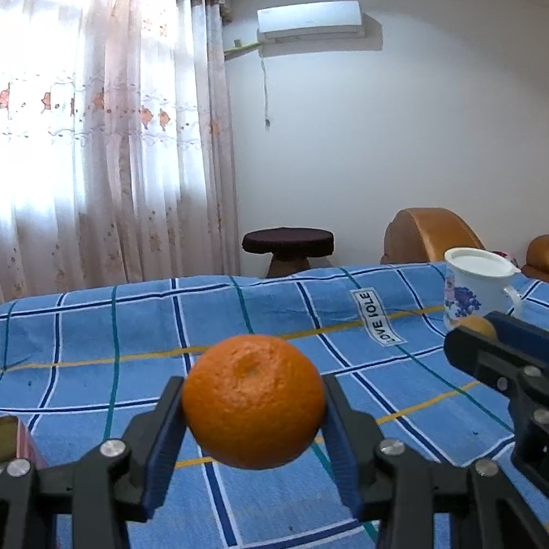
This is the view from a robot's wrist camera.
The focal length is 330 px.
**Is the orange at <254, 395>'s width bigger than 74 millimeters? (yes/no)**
No

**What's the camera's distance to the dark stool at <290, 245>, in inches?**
Somewhere near 79.2 inches.

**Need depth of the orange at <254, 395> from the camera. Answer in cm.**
Estimated at 9.3 centimeters.

